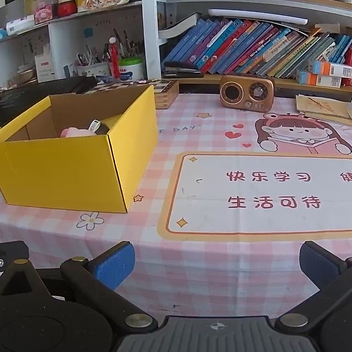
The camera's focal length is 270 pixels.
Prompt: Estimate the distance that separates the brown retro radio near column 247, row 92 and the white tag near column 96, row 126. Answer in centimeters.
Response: 39.6

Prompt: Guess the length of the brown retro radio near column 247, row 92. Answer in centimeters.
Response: 14.1

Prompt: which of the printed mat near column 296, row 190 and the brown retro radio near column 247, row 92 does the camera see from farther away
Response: brown retro radio

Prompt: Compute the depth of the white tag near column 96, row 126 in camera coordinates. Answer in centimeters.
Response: 36.5

